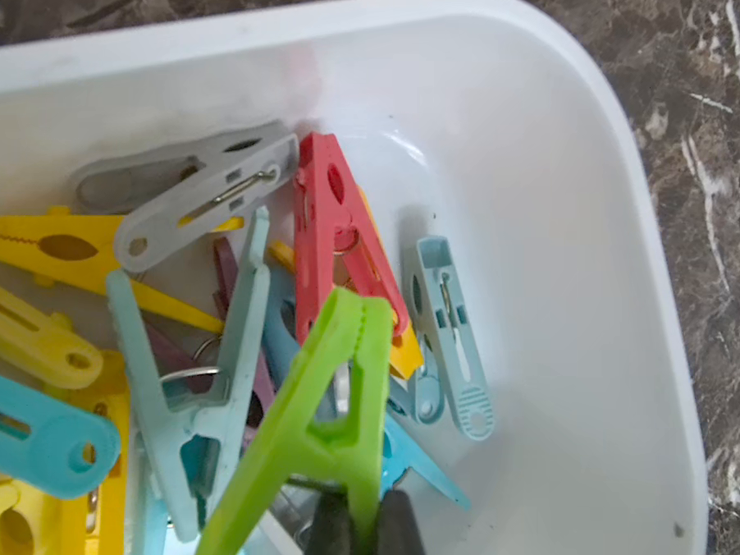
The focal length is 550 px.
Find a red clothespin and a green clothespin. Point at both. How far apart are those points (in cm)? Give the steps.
Red clothespin: at (336, 230), depth: about 14.7 cm
Green clothespin: at (331, 452), depth: about 8.3 cm
Offset in the image plane: about 2.9 cm
Depth offset = 14.7 - 8.3 = 6.4 cm
Total distance = sqrt(offset in the image plane^2 + depth offset^2) = sqrt(2.9^2 + 6.4^2) = 7.0 cm
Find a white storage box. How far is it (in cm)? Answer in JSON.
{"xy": [468, 103], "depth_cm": 14.8}
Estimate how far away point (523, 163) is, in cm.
15.2
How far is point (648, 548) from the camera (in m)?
0.144
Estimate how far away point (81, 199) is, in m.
0.134
